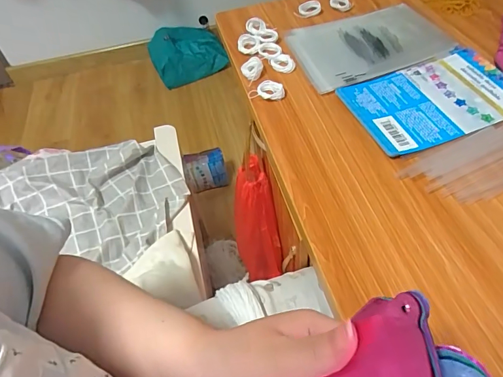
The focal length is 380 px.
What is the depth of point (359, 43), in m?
0.516
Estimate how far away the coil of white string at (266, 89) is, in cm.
47.0
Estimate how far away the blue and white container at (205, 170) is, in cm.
128.9
